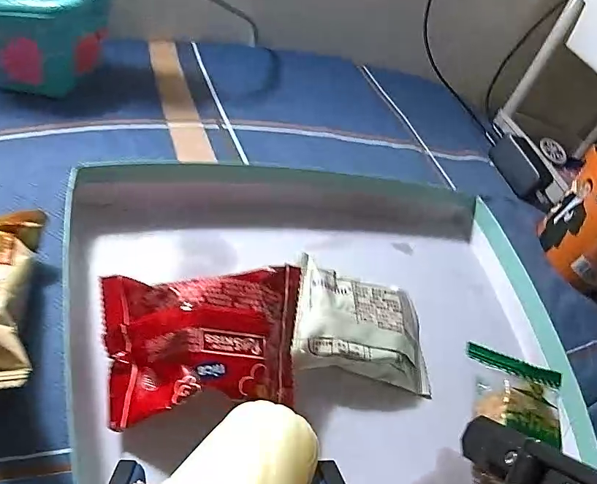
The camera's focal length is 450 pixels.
point (x=75, y=215) camera depth ... 213 millimetres
farther one between point (x=89, y=77) and point (x=120, y=423) ... point (x=89, y=77)
point (x=420, y=139) distance to camera ... 432 millimetres
point (x=15, y=258) / point (x=89, y=77) distance ... 220 millimetres
distance from point (x=422, y=476) to point (x=120, y=423) ... 149 millimetres
